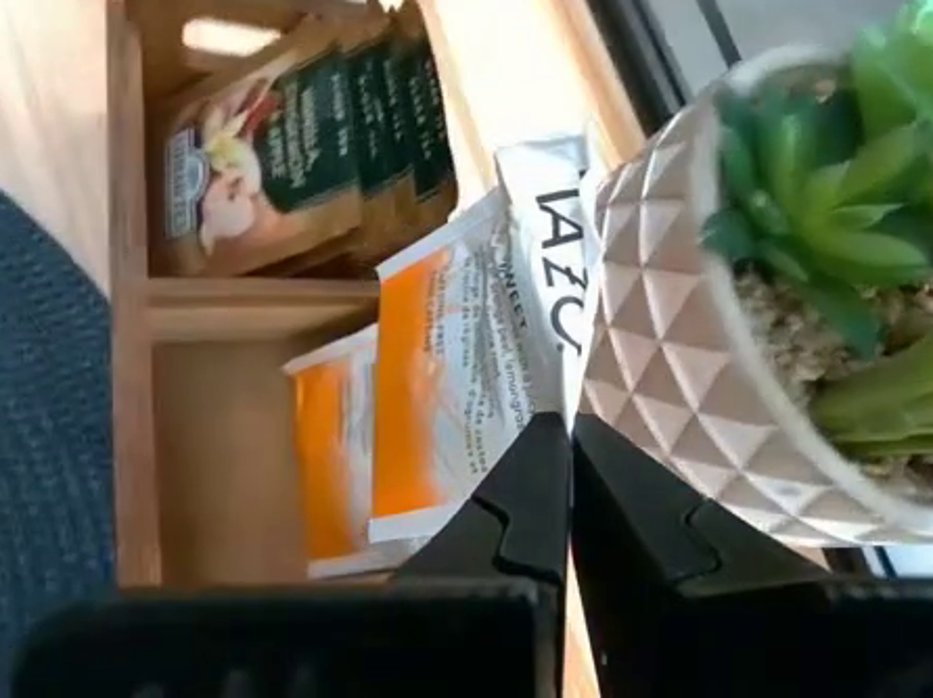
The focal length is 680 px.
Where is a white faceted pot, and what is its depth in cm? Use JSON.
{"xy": [687, 391], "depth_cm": 14.9}
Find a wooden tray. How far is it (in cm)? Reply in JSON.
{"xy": [208, 333], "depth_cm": 19.0}
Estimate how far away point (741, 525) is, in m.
0.068
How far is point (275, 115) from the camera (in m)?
0.185
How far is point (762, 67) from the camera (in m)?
0.165
